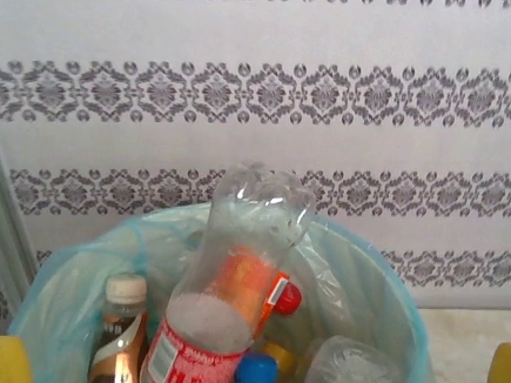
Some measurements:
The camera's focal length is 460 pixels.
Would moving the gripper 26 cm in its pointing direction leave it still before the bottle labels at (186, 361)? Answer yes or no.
No.
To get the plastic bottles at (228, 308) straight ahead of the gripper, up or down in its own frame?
Shift down.
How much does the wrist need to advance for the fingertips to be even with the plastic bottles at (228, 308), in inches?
I'd say 7.2 in.
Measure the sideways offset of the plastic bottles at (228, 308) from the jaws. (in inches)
From here, 0.8 in left.
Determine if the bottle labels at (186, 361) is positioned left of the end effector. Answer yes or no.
Yes.
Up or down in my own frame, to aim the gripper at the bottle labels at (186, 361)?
Shift down.
